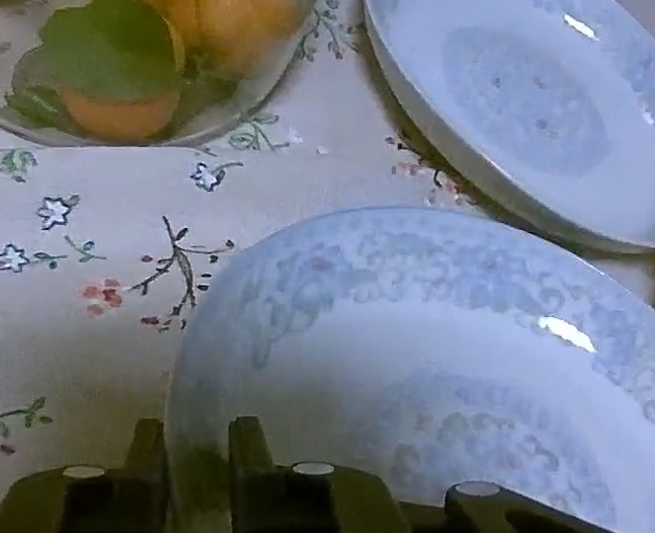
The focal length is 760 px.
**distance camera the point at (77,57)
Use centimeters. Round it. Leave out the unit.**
20

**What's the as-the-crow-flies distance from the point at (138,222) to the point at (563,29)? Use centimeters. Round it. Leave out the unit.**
25

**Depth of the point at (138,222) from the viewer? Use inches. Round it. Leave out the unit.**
8

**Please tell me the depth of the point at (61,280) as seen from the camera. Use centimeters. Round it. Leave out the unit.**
20

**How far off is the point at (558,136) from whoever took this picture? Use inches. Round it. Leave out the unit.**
12

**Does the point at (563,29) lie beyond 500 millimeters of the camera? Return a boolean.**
false

